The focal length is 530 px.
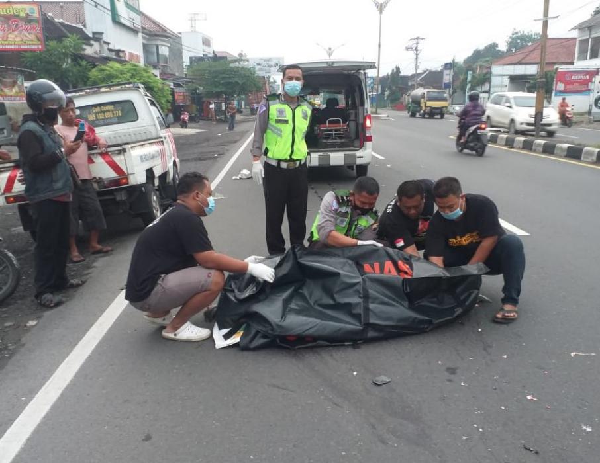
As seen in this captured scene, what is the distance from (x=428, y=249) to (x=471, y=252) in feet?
1.14

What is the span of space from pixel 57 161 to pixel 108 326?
1489 mm

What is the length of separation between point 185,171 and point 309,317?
9.65 m

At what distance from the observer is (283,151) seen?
5.09m

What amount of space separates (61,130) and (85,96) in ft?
7.16

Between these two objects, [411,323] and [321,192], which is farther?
[321,192]

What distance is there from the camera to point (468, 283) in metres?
3.72

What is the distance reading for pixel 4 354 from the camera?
3.71 metres

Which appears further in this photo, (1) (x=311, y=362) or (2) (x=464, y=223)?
(2) (x=464, y=223)

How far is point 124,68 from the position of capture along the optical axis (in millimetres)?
21797

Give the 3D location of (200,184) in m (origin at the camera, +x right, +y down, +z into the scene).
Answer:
(-0.69, -0.32, 3.70)

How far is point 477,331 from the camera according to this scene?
374cm

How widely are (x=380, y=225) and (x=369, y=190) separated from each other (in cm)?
33

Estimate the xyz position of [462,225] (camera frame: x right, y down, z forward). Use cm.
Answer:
(122, -5, 400)

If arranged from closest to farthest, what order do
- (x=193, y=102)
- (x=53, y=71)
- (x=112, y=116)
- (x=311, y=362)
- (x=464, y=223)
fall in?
(x=311, y=362) → (x=464, y=223) → (x=112, y=116) → (x=53, y=71) → (x=193, y=102)

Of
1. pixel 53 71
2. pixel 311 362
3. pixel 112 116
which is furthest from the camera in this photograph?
pixel 53 71

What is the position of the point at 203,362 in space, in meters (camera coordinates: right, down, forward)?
(-0.62, 0.85, 3.44)

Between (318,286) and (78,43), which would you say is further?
(78,43)

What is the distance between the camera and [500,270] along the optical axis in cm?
405

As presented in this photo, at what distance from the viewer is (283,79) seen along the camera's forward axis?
16.7ft

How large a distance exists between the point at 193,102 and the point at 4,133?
106ft

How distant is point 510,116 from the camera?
19922 mm

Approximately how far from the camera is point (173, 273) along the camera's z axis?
12.0 feet
